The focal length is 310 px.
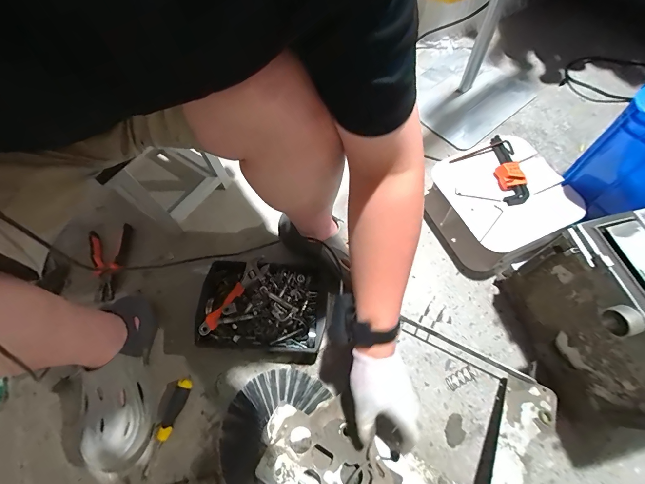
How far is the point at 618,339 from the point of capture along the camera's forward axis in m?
0.429

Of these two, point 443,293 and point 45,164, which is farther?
point 443,293

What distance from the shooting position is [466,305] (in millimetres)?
669

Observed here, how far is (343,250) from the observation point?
0.633 meters

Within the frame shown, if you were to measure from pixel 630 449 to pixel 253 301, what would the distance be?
0.712m

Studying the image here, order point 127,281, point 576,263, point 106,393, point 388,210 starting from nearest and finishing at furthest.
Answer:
point 388,210 < point 576,263 < point 106,393 < point 127,281

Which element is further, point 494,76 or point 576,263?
point 494,76

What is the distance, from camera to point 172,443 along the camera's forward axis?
59.6 centimetres

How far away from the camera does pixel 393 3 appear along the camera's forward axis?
0.689 ft

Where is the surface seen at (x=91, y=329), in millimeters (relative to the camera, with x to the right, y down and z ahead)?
(-381, 144, 523)

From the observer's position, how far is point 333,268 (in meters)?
0.683

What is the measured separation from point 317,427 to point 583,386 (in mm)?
437

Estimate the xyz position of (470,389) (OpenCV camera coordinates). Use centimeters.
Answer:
(28.2, 27.9, 59.9)

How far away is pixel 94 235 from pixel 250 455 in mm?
626

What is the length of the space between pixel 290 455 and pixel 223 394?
0.204 m

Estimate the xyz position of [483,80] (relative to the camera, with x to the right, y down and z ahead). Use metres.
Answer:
(0.488, -0.490, 0.929)

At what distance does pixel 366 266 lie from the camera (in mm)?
401

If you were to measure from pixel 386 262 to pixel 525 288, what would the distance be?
1.240 feet

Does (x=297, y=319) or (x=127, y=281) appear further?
(x=127, y=281)

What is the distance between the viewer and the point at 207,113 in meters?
0.284

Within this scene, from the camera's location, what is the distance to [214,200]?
819mm

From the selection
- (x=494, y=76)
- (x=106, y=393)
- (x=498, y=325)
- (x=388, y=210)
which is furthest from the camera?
(x=494, y=76)

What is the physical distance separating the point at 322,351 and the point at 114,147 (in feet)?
1.667
